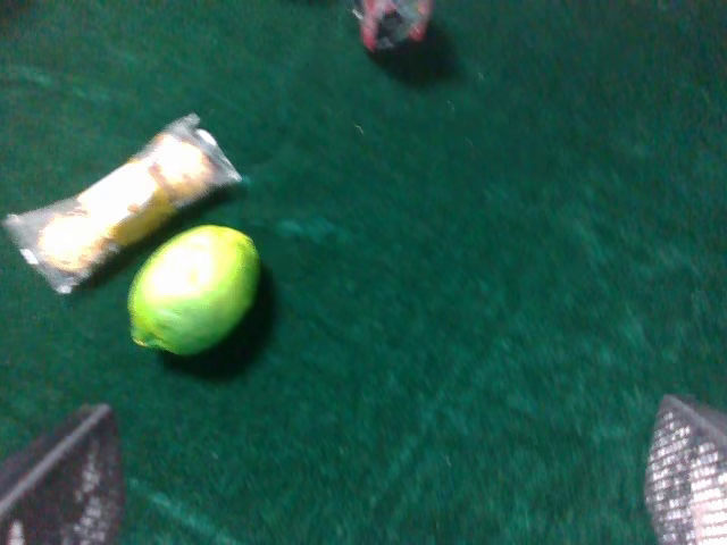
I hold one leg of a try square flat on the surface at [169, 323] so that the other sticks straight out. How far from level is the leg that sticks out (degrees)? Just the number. 53
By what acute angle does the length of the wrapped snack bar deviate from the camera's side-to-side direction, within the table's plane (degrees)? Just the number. 37
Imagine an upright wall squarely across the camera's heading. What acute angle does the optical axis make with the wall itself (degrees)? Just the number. 15
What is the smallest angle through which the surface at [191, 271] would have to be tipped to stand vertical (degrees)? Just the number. 80
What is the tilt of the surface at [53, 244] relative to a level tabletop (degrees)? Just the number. 20
